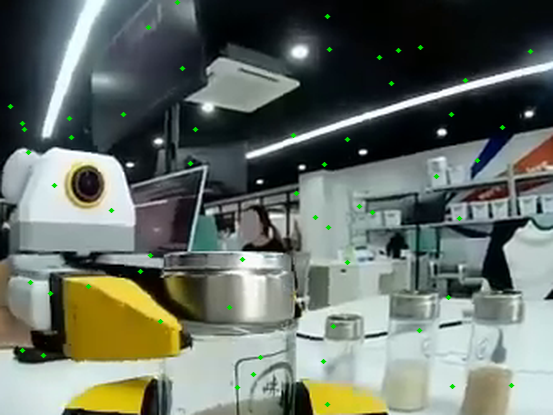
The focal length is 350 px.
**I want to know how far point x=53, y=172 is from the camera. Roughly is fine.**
166 millimetres

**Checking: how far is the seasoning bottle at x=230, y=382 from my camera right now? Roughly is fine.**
88 millimetres

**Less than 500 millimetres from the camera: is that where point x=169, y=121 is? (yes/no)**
no

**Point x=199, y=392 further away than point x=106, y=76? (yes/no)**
no

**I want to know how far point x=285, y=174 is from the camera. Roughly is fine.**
6031 millimetres

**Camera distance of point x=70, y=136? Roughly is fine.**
4639 millimetres

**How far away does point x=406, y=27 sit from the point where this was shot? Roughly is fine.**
2843 millimetres

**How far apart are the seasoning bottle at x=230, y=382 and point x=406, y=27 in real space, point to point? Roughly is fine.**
3509 millimetres

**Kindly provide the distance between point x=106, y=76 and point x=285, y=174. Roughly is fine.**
5087 millimetres

